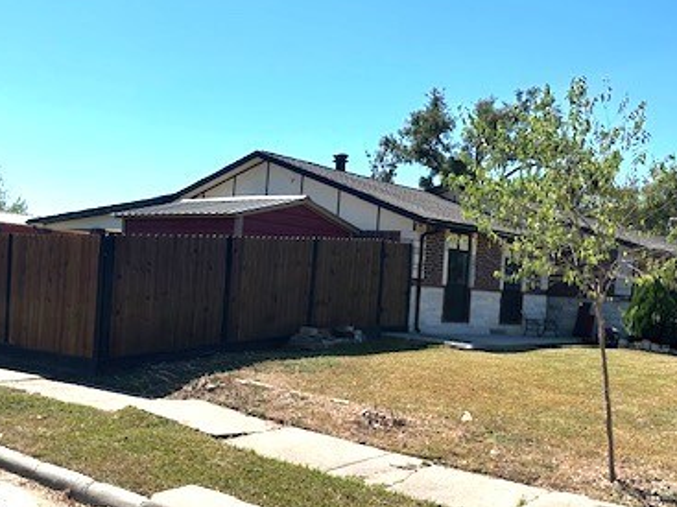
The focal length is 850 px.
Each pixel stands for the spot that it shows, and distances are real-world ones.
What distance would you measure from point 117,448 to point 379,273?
38.3 ft

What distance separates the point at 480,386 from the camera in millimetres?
12276

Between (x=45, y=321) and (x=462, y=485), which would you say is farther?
(x=45, y=321)

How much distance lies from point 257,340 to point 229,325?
2.90ft

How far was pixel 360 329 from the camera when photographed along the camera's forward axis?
1824 cm

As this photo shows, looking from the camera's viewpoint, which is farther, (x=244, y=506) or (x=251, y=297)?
(x=251, y=297)

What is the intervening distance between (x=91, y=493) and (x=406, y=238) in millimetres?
14855

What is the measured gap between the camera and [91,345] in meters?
11.9

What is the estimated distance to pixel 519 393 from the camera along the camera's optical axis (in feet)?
38.8

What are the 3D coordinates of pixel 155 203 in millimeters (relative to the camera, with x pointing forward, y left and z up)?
(25502, 5498, 1494)

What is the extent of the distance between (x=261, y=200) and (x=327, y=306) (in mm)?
5216

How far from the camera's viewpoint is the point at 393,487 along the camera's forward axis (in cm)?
700

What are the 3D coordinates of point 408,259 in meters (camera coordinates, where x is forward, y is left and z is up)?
(19.93, -1.62, -0.13)

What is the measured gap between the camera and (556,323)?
79.5 feet

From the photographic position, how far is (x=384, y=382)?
12.1 meters

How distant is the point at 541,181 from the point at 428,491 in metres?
2.85

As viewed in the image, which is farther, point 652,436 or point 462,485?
point 652,436

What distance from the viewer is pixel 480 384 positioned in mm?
12449

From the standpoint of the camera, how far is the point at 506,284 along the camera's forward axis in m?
23.2

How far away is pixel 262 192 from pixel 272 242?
9.10m

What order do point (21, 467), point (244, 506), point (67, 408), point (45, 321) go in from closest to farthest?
point (244, 506), point (21, 467), point (67, 408), point (45, 321)

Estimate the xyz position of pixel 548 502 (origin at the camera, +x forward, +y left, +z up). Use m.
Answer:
(6.78, -1.66, -1.97)

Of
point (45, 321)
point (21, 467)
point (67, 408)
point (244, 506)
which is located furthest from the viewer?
point (45, 321)
